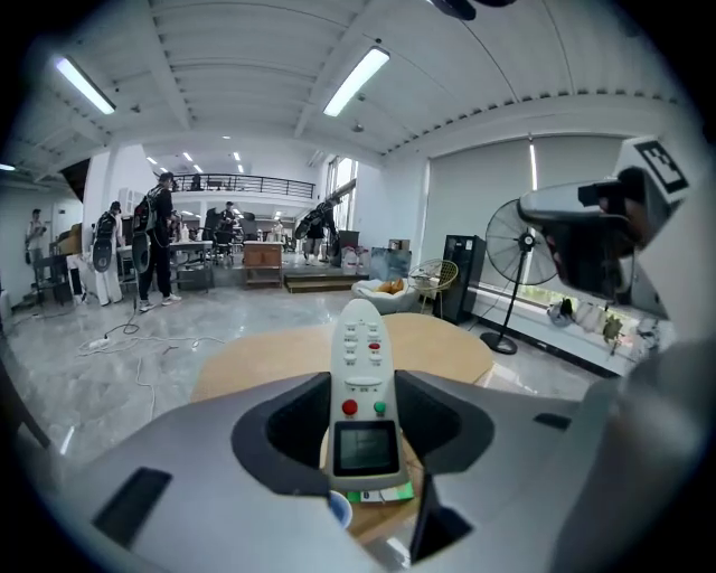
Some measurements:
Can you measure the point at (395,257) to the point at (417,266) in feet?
approximately 1.4 ft
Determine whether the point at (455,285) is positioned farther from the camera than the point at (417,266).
no
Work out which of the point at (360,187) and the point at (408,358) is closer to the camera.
the point at (408,358)
